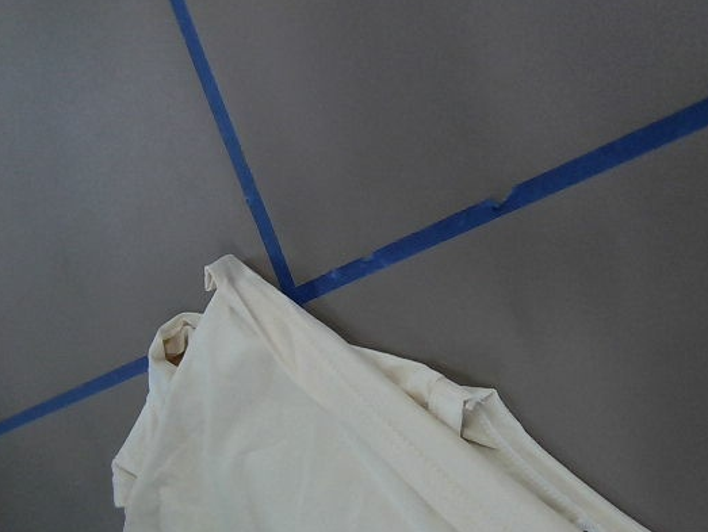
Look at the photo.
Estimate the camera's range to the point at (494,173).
27.6 cm
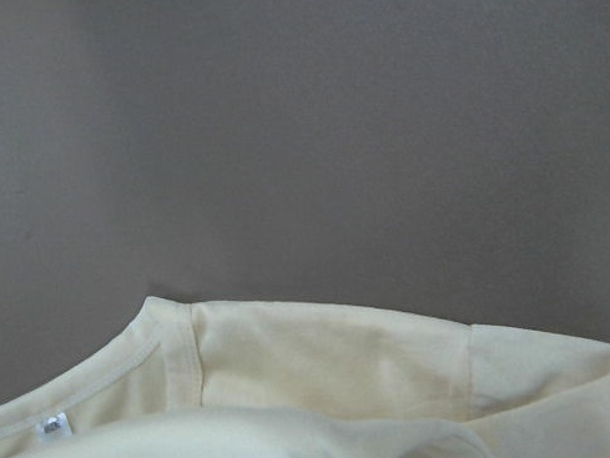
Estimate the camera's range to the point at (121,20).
24.9 cm
